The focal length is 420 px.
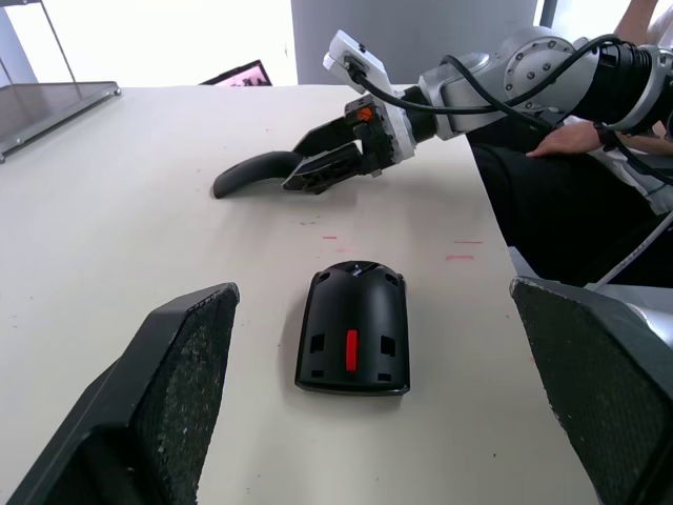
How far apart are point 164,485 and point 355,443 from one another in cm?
14.6

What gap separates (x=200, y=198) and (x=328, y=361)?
10.22 inches

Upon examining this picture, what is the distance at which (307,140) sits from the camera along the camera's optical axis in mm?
388

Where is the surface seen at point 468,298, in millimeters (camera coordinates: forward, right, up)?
(267, 86, -30)

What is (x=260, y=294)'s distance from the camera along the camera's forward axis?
11.11 inches

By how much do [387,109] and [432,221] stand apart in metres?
0.100

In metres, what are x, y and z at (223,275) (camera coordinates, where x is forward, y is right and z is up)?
(0.300, -0.083, -0.017)

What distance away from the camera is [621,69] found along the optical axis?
1.036 ft

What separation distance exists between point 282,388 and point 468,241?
18.2 cm

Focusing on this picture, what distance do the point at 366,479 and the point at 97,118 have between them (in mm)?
679

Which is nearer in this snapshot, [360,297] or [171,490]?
[171,490]

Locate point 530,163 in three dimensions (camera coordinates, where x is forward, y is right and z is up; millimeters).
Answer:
(832, 398, 181)

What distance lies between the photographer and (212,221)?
36.3 cm

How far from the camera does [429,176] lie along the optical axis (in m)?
0.406

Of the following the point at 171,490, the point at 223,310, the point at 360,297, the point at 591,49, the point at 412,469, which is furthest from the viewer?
the point at 591,49

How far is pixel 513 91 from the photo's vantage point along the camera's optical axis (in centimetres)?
32.1

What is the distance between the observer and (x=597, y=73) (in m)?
0.317

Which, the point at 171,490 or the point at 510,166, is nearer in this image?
the point at 171,490

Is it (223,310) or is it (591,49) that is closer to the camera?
(223,310)

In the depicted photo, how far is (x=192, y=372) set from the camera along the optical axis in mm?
73

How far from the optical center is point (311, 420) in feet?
0.671

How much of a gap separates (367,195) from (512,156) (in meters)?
0.587

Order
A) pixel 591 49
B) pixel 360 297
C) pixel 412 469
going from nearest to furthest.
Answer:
pixel 412 469 < pixel 360 297 < pixel 591 49
